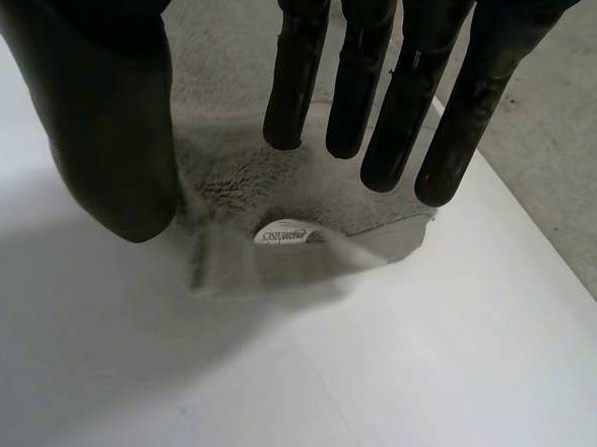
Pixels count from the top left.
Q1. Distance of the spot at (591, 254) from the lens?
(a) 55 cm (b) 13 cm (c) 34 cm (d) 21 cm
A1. (a)

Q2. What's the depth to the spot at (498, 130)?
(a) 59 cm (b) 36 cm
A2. (a)

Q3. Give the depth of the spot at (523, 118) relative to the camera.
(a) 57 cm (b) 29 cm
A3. (a)

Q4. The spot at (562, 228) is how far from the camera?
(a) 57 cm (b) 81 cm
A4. (a)

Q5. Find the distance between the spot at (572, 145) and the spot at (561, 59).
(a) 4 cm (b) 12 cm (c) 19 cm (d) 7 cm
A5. (b)

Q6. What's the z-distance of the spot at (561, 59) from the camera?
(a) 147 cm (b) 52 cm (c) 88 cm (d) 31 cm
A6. (b)

